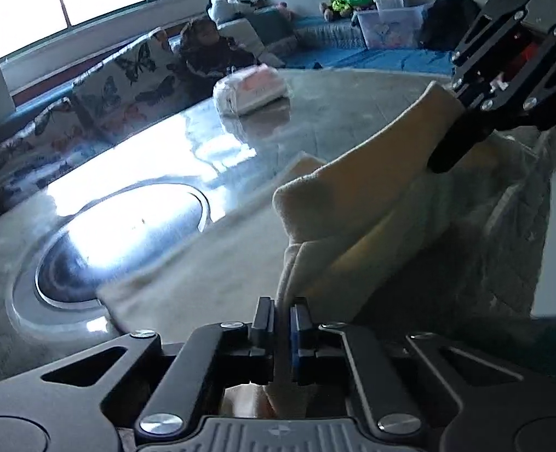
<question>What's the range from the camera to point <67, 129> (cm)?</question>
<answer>Its depth is about 178 centimeters.</answer>
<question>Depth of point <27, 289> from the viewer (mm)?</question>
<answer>Depth: 416 millimeters.</answer>
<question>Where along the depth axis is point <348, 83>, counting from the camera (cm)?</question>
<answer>That's 75 centimeters.</answer>
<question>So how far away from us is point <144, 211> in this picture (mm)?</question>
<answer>Point <144, 211> sits about 503 millimeters away.</answer>
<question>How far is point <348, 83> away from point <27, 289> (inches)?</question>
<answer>My estimate is 26 inches.</answer>
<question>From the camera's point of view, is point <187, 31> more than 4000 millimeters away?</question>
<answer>no</answer>
